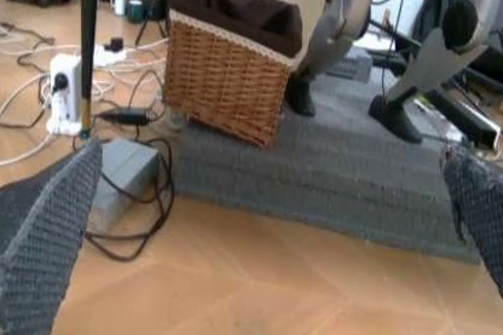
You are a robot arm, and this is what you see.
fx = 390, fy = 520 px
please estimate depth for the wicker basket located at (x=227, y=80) Somewhere near 94.0 cm.
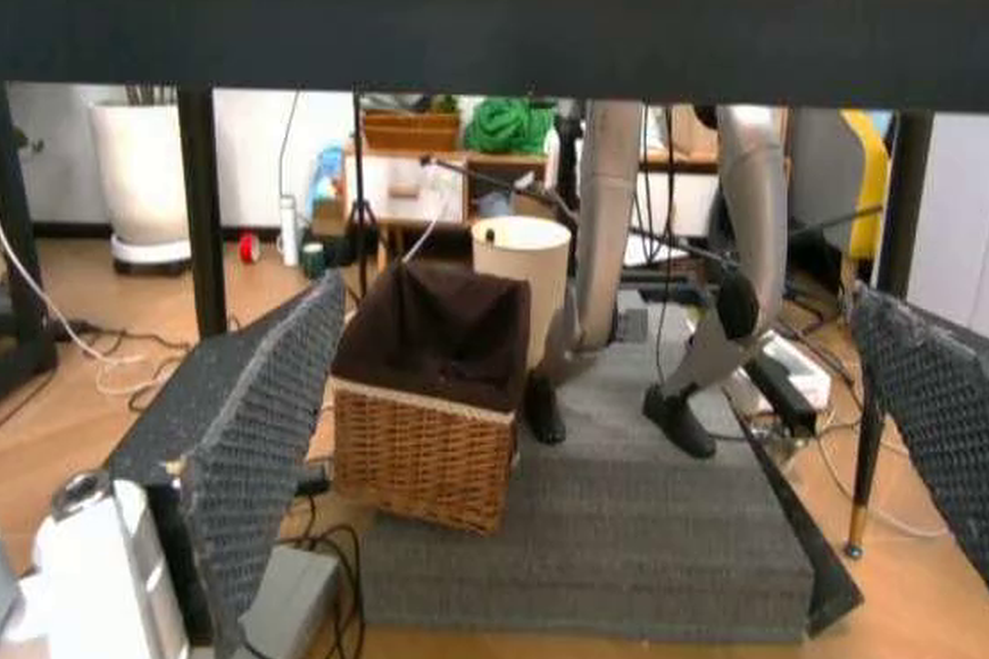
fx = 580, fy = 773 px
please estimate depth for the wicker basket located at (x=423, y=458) Somewhere near 97.0 cm.
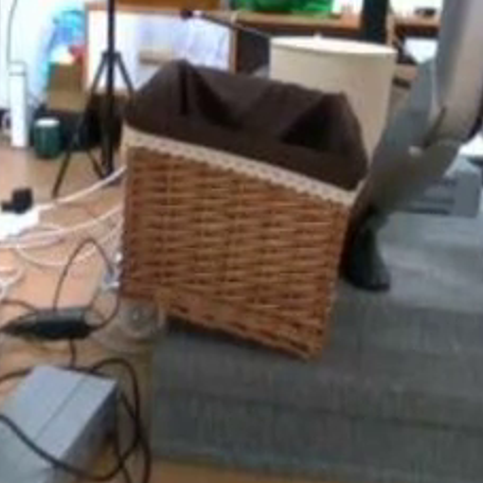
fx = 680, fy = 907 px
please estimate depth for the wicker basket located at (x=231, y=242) Somewhere near 91.0 cm.
